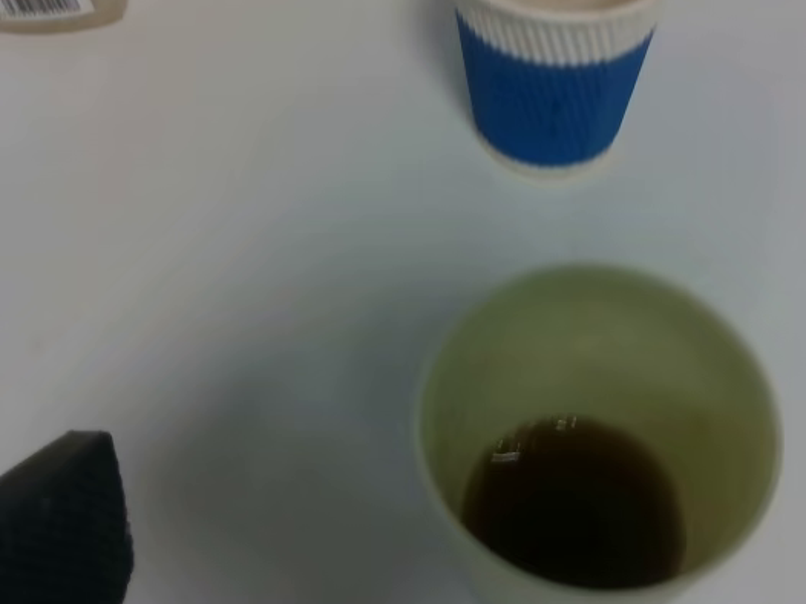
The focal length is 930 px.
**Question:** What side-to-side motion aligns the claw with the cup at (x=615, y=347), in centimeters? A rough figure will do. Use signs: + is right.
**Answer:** +3

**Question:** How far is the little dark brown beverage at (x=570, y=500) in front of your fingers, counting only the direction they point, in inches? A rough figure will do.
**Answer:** 5

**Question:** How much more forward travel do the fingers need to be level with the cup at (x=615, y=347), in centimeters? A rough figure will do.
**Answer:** 12

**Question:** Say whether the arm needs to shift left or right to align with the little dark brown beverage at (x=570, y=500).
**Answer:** right

